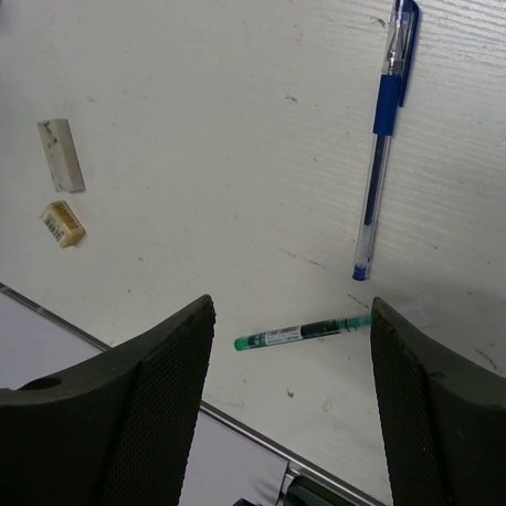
Input: Next: the blue pen cap at x=406, y=12 or the green pen, which is closer to the camera?
A) the blue pen cap B) the green pen
Output: A) the blue pen cap
Input: Determine the physical width of the small beige eraser at x=55, y=132. (in cm)
Output: 2.3 cm
Input: How much does the small beige eraser at x=55, y=132 measure along its longest side?
A) 3.1 cm B) 5.4 cm C) 1.8 cm
Output: B) 5.4 cm
Input: How far back from the lens is the small beige eraser at x=55, y=132?
A) 15.9 cm B) 31.9 cm
Output: B) 31.9 cm
